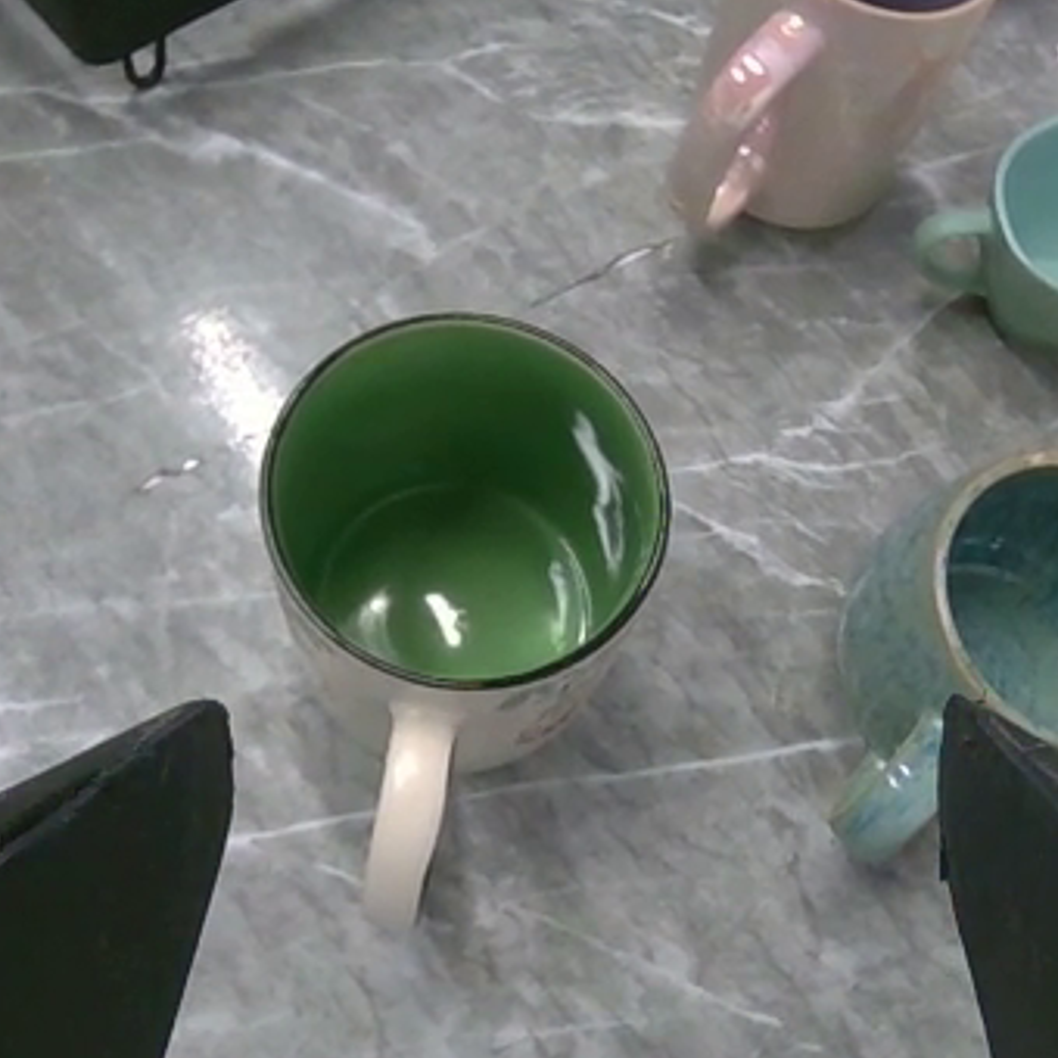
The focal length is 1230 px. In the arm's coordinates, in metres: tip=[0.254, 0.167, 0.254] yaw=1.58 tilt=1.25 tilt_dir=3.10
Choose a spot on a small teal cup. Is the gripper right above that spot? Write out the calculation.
Small teal cup: at (1050, 589)
Going straight down, the gripper lands at: (487, 924)
Offset right in the picture ≈ 0.189 m
Offset up in the picture ≈ 0.114 m
Picture right, in the arm's axes = (cos(yaw), sin(yaw)) = (cos(1.58), sin(1.58)) = (-0.009, 1.000)
Picture up, in the arm's axes = (-sin(yaw), cos(yaw)) = (-1.000, -0.009)
Move = offset right * picture right + offset up * picture up = 0.189 * (-0.009, 1.000) + 0.114 * (-1.000, -0.009) = (-0.116, 0.188) m
New position = tip + move = (0.254, 0.167) + (-0.116, 0.188) = (0.138, 0.355) m
Length of the move = sqrt((-0.116)^2 + 0.188^2) = 0.221 m
Lined up (within 0.02 m)? 0.221 >= 0.02, so no
